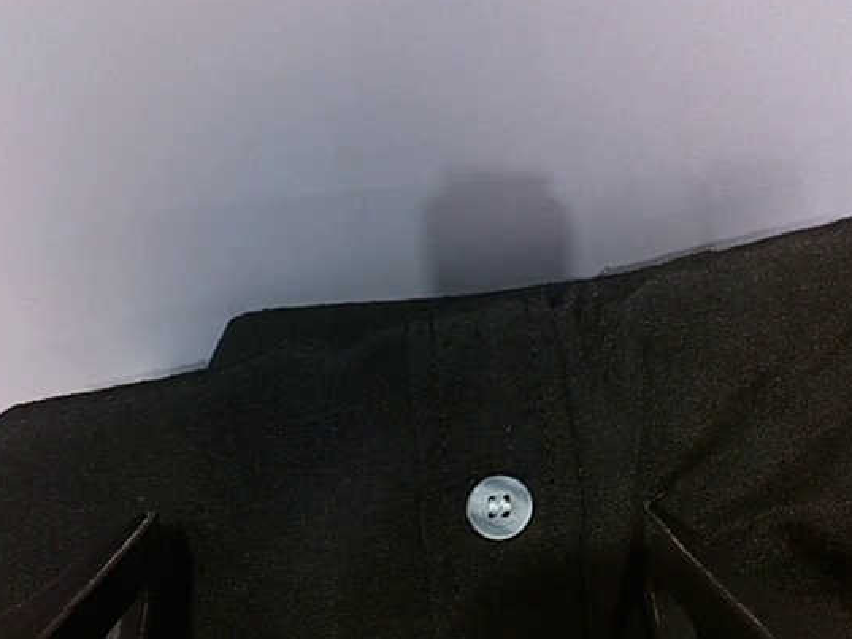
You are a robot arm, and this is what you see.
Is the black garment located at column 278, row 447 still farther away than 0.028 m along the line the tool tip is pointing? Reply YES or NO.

NO

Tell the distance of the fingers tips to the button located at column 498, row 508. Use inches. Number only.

0.8

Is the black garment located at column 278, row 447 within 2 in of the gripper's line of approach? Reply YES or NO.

YES

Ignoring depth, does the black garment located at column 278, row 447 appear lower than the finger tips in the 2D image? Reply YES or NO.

NO

